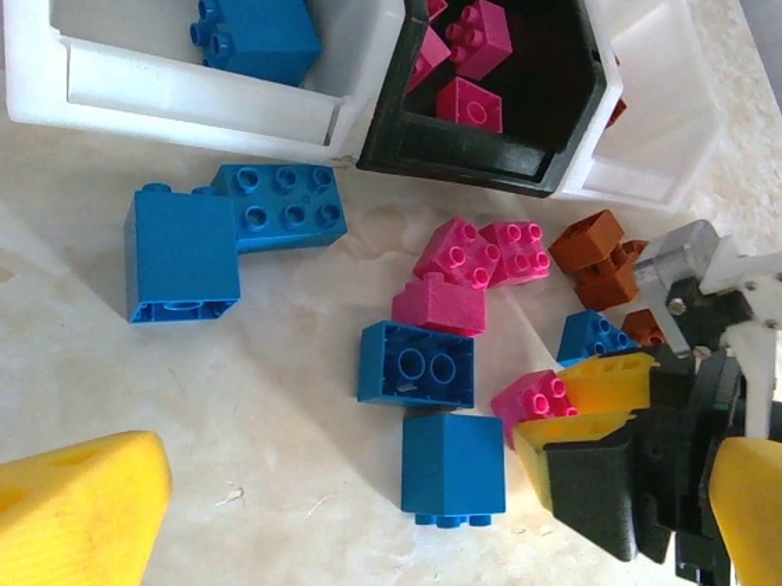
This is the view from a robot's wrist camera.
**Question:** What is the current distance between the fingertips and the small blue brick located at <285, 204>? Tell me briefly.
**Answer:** That's about 15 centimetres.

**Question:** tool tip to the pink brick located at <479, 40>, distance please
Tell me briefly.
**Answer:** approx 27 centimetres

